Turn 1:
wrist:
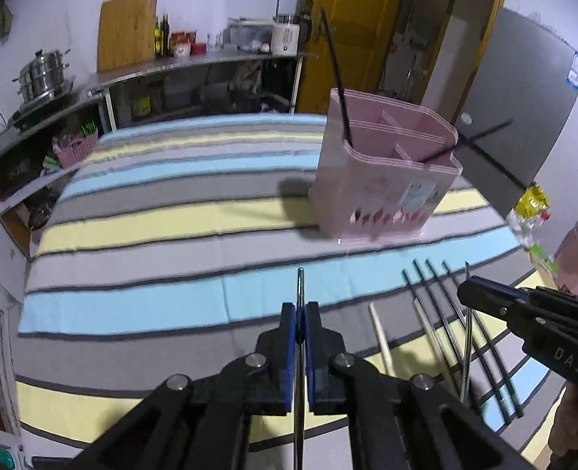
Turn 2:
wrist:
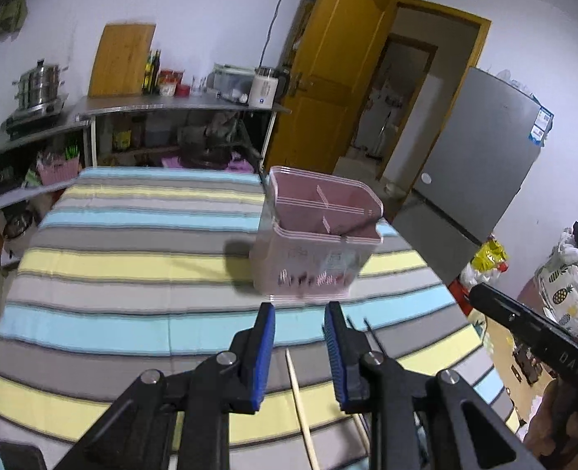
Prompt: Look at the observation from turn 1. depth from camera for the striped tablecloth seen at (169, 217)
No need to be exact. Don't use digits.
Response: Twenty-seven centimetres.

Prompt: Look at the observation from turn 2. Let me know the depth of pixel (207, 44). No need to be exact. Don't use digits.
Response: One hundred twenty centimetres.

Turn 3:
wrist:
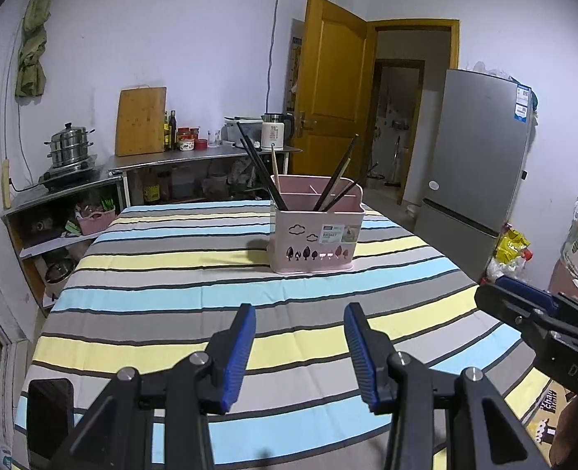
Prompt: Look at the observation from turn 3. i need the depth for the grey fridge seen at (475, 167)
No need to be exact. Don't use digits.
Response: Ninety-eight centimetres.

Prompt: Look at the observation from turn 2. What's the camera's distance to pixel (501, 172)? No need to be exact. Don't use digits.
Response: Eighty-five centimetres.

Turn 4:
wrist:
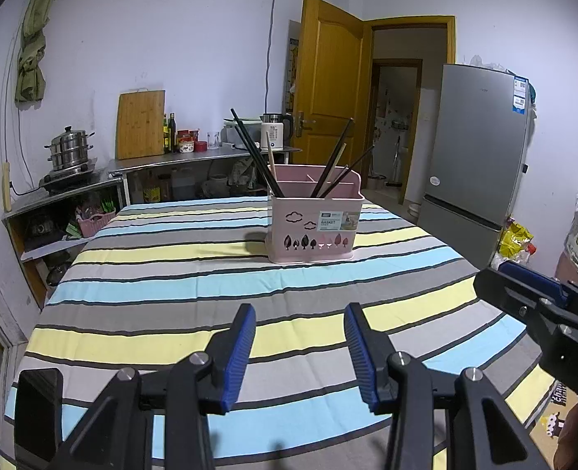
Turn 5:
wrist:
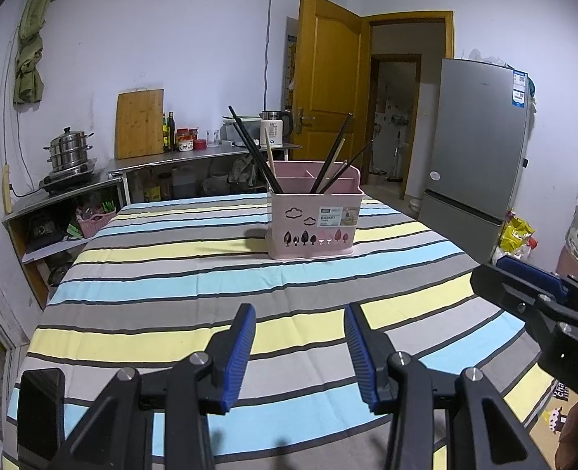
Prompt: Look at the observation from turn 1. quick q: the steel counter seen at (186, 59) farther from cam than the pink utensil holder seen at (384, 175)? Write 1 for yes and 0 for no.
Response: 1

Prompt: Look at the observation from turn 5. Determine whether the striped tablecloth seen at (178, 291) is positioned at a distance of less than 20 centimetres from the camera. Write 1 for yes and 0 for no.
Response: 0

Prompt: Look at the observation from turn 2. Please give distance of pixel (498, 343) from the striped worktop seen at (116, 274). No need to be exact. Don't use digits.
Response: One hundred twenty-four centimetres.

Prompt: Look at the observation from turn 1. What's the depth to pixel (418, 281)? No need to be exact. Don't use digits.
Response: Twenty-six centimetres.

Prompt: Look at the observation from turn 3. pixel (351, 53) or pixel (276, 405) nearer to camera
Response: Pixel (276, 405).

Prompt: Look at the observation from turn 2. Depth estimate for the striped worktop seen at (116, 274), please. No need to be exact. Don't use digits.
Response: Twenty-eight centimetres.

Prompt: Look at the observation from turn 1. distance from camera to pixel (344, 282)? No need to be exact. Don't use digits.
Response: Twenty-four centimetres.

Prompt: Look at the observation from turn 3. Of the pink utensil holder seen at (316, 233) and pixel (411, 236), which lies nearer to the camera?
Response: The pink utensil holder seen at (316, 233).

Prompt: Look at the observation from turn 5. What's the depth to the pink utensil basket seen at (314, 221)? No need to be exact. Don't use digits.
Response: Thirty-nine centimetres.

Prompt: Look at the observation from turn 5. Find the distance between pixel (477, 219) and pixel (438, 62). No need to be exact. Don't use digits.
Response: Two hundred forty-two centimetres.

